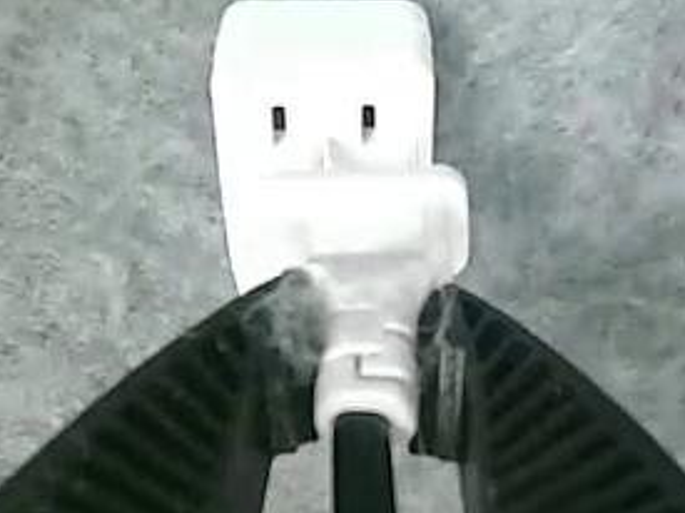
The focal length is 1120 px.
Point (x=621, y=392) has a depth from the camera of 0.205 m.
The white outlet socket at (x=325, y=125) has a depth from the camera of 0.148 m.
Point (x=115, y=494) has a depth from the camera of 0.098 m.
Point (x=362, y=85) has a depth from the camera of 0.145 m.
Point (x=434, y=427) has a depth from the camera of 0.121 m.
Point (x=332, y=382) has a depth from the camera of 0.118 m.
